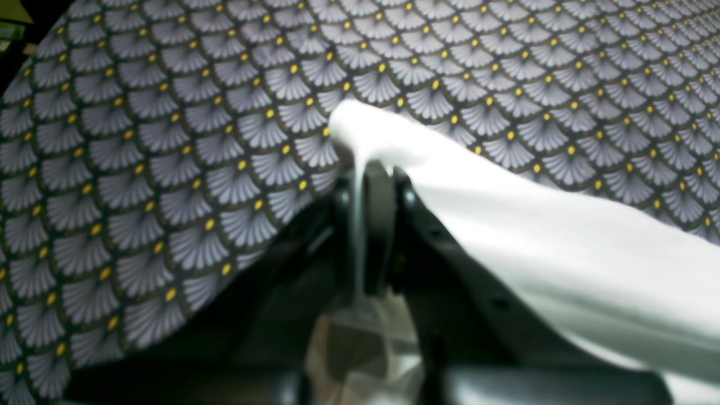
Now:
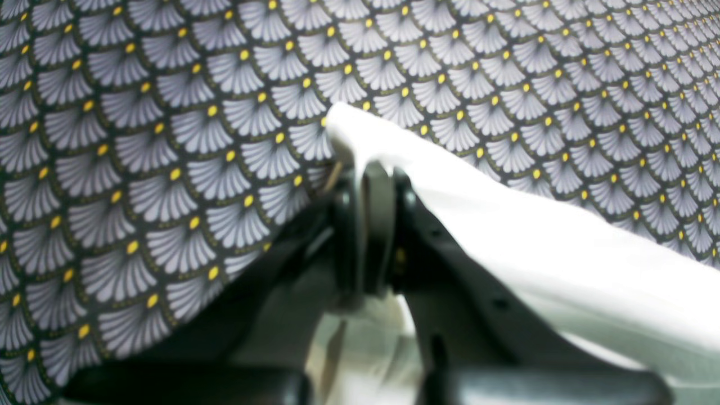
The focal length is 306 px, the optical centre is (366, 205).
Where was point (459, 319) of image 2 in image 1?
on the gripper
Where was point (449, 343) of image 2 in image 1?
on the gripper
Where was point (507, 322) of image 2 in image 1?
on the gripper
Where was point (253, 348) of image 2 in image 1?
on the gripper
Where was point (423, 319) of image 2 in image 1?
on the gripper
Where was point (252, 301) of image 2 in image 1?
on the gripper
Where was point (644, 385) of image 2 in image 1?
on the gripper
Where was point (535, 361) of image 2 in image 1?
on the gripper
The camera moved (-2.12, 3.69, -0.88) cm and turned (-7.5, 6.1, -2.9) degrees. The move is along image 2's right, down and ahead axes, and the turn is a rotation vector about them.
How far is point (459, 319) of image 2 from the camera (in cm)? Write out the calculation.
Same point in image 1: it moves with the camera, so can't triangulate
Estimated depth ≈ 6.6 cm
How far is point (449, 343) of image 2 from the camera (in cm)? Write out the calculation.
Same point in image 1: it moves with the camera, so can't triangulate
Estimated depth ≈ 7.1 cm
